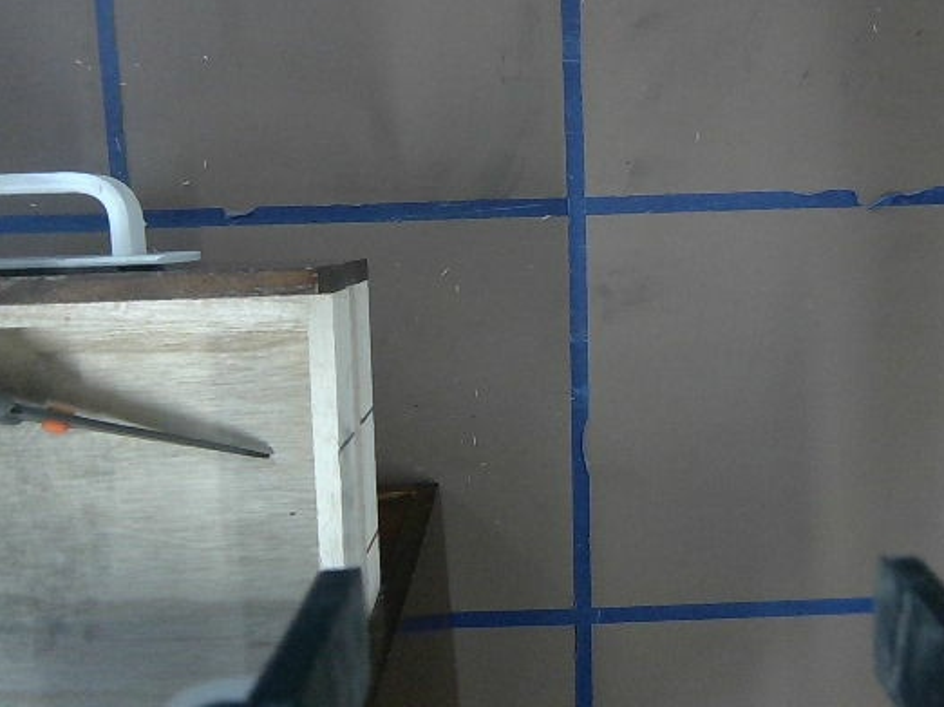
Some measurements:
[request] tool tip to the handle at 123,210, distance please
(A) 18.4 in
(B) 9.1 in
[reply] (B) 9.1 in
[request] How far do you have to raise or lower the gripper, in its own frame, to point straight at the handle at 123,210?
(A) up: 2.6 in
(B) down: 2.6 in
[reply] (A) up: 2.6 in
